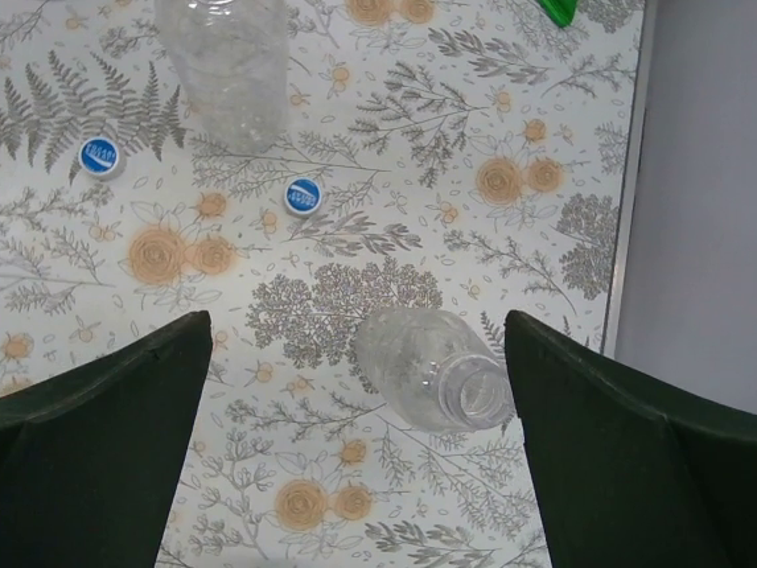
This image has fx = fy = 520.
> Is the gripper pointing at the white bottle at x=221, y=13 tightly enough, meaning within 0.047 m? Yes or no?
No
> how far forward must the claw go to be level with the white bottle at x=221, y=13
15.2 cm
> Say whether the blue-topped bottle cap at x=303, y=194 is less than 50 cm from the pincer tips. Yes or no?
Yes
